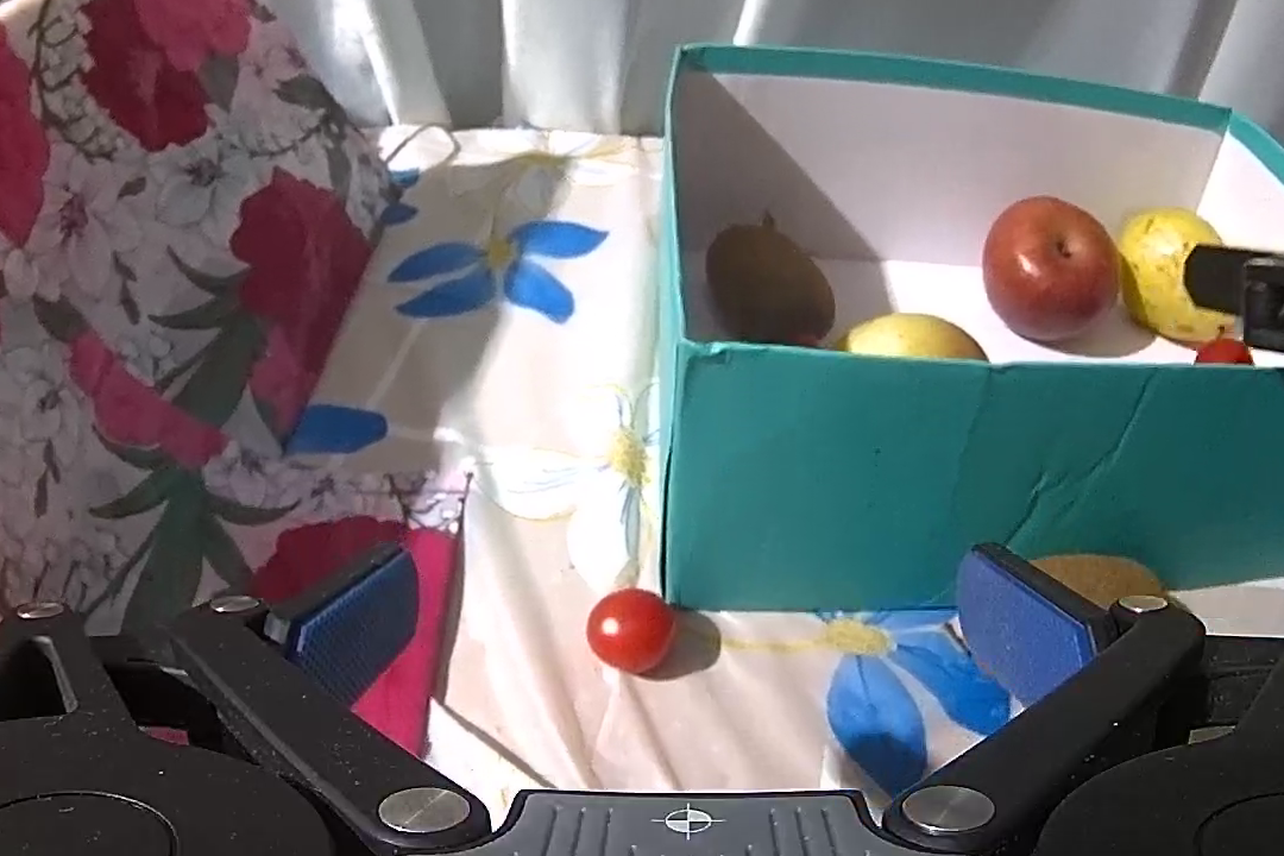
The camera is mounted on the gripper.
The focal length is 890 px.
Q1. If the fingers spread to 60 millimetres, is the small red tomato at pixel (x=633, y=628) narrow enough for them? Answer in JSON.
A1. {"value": true}

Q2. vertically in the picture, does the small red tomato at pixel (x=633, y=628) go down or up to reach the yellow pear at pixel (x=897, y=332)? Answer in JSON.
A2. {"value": "up"}

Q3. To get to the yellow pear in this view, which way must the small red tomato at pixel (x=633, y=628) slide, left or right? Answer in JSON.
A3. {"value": "right"}

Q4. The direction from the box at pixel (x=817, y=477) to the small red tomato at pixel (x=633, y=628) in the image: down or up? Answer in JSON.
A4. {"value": "down"}

